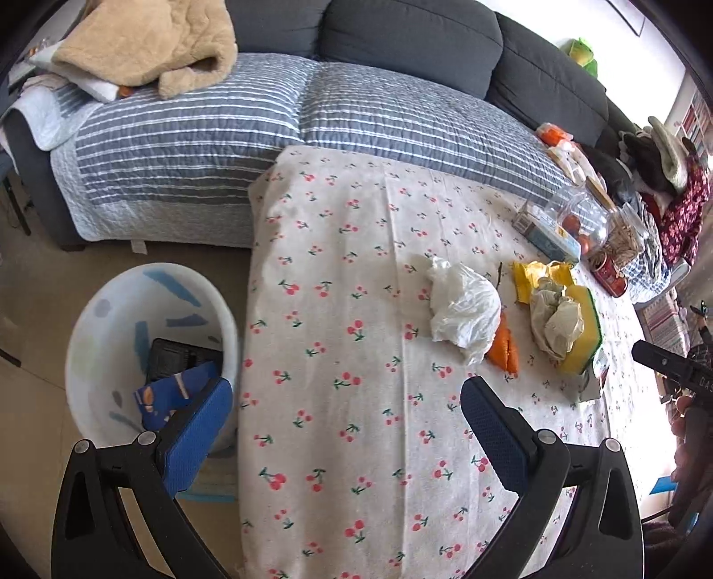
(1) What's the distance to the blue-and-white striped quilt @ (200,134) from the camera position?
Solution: Approximately 29.7 cm.
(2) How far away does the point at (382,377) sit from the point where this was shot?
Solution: Approximately 18.9 cm.
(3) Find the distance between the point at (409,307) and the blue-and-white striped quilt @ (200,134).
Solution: Approximately 36.6 cm.
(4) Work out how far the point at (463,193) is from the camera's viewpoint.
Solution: Approximately 34.1 cm.
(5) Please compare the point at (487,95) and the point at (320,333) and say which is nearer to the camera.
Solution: The point at (320,333).
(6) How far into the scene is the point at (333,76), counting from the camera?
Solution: Approximately 45.0 cm.
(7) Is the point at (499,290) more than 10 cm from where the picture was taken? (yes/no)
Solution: Yes.
